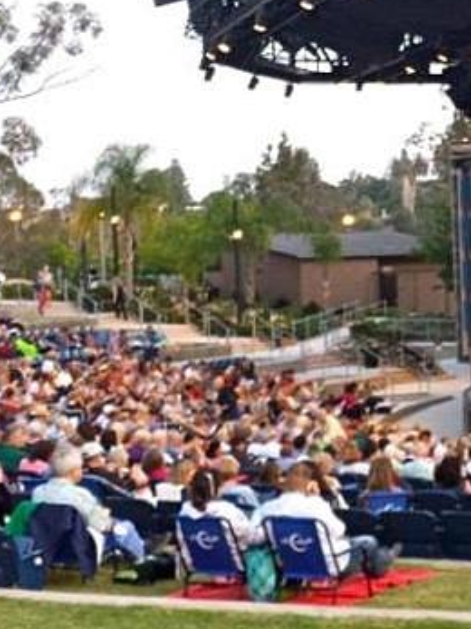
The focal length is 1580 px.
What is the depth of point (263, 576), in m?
10.250
